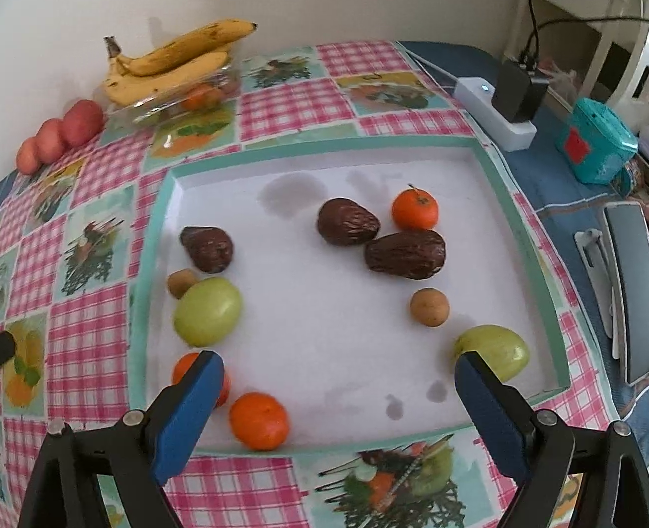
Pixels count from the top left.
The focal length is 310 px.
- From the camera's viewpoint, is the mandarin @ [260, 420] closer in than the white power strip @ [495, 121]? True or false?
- true
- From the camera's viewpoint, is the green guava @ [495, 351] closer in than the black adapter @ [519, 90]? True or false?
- true
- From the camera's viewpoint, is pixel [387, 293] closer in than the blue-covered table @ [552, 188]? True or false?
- true
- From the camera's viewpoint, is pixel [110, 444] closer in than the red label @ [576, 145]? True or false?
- true
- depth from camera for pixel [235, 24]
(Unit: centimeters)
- 27.9 cm
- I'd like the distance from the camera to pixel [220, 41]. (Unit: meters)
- 0.293 m
